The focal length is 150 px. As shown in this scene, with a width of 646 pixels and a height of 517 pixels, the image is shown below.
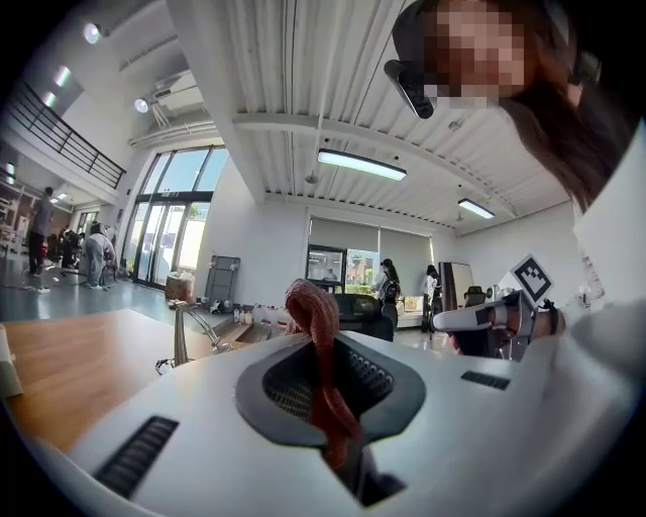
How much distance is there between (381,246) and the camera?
3.80 meters

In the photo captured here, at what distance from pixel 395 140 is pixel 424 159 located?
472 millimetres

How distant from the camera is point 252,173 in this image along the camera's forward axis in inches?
92.61

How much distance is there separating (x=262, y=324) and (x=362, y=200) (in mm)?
3449

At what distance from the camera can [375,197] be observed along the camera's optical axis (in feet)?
10.27

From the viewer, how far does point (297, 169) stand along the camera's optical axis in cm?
246.5

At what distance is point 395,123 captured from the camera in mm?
1367

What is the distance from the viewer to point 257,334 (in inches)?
91.72

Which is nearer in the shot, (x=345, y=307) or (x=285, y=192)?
(x=345, y=307)

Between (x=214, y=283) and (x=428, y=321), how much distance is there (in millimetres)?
5077

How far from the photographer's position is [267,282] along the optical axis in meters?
3.06

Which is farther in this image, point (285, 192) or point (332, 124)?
point (285, 192)

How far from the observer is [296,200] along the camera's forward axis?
3.33 meters

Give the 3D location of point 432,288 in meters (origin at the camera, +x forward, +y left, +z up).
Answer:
(3.130, -2.645, -0.725)

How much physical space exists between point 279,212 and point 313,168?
4.924 feet

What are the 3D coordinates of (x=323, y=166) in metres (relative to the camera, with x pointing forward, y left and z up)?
(2.325, -0.030, 1.544)

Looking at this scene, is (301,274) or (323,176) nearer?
(323,176)
